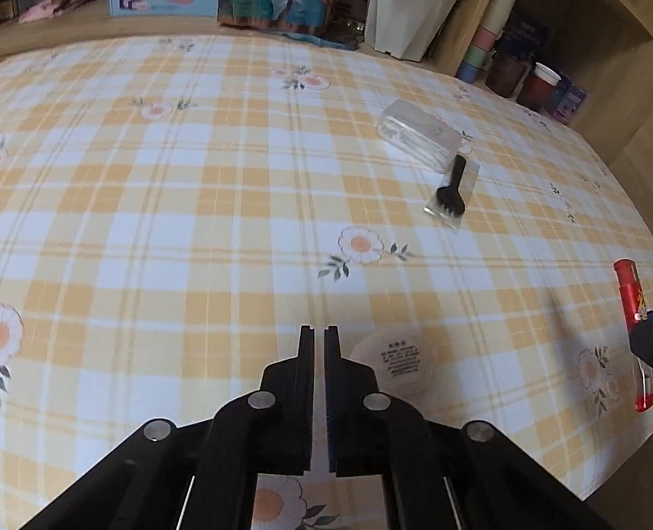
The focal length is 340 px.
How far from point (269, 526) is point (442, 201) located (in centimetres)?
25.6

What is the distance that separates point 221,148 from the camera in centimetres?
24.3

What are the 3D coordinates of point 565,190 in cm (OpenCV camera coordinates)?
(33.1, -9.7, 37.0)

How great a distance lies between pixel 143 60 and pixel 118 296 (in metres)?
0.318

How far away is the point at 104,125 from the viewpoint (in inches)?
9.01

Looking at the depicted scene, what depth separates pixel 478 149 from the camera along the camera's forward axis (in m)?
0.348

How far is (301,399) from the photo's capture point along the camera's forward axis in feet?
0.277

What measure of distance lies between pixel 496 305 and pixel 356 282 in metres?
0.109

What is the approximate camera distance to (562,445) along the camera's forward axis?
169 mm

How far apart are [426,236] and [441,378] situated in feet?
0.350

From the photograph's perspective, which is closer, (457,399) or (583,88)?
(457,399)

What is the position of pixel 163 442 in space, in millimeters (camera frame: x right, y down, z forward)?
(-37, 41, 63)

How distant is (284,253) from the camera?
20.4 centimetres

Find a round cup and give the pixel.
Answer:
[396, 360]

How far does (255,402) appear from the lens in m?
0.081

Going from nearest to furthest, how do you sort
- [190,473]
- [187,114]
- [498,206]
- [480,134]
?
1. [190,473]
2. [187,114]
3. [498,206]
4. [480,134]

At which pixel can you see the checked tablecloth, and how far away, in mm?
(155,213), 195 mm

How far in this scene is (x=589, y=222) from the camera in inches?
13.70

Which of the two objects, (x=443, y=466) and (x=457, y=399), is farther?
(x=457, y=399)
